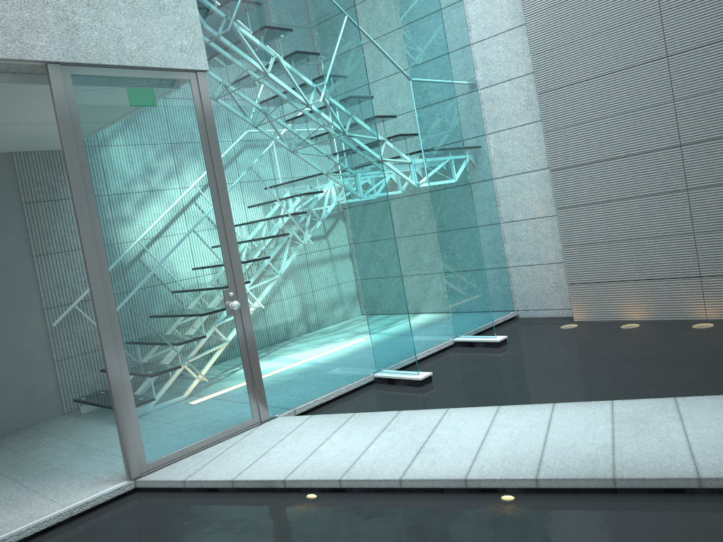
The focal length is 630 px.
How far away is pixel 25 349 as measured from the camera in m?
4.59

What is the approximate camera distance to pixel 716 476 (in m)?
2.11

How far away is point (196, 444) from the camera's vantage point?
10.9 ft

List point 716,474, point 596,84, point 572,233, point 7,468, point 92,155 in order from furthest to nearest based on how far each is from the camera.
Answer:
1. point 572,233
2. point 596,84
3. point 7,468
4. point 92,155
5. point 716,474

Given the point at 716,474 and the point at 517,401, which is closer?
the point at 716,474

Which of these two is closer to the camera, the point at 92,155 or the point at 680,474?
the point at 680,474

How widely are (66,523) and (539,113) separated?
440 centimetres

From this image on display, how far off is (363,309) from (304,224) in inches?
29.4

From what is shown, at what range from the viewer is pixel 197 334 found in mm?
3388

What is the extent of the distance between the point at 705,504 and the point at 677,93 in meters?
3.15

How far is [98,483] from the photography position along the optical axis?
3094 mm

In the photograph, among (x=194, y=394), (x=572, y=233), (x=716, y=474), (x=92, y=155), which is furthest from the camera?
(x=572, y=233)

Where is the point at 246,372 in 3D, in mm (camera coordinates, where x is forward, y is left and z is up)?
(3582, 661, -708)

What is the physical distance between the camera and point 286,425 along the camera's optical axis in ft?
11.4

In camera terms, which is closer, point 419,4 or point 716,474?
point 716,474

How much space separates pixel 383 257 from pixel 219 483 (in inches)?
71.2

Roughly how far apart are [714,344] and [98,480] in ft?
11.8

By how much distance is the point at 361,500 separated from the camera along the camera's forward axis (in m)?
2.54

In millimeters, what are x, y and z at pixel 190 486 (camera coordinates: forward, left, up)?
(2921, 799, -1108)

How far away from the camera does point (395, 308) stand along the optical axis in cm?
412

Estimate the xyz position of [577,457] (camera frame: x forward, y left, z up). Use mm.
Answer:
(2441, -841, -813)

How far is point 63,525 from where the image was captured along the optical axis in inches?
111

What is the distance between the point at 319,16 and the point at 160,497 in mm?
3068
